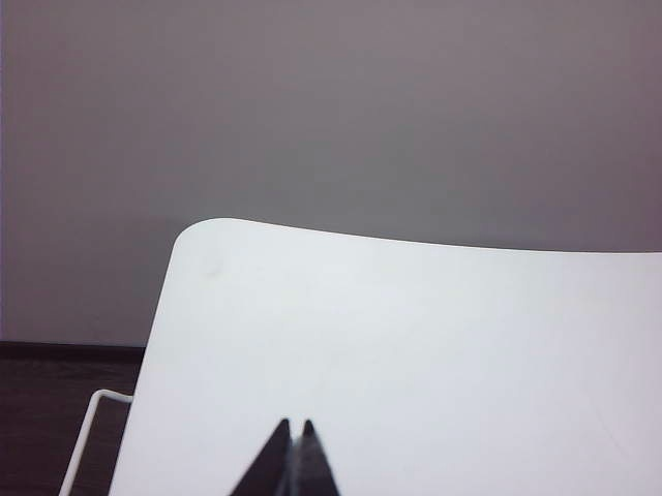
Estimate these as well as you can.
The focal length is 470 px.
Length of the straight line joining pixel (551, 371) and the table @ (413, 341), in centimeters?
Approx. 11.6 centimeters
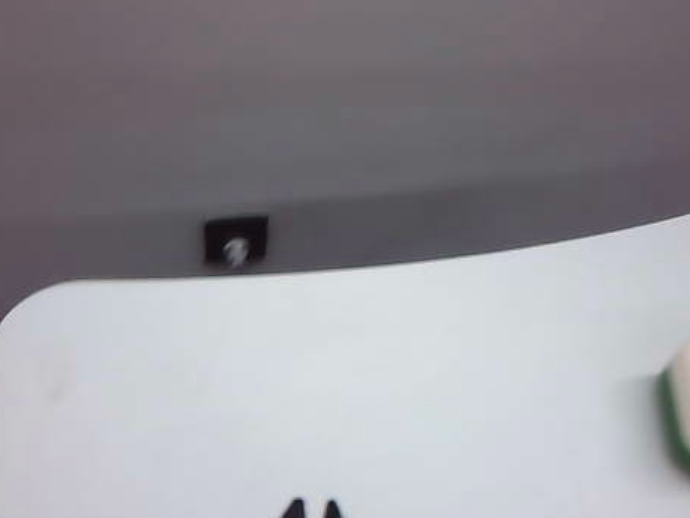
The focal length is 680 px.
Length of the straight line joining the small dark wall fitting @ (237, 242) and pixel (584, 472), in centimeters?
Approx. 63.2 centimeters
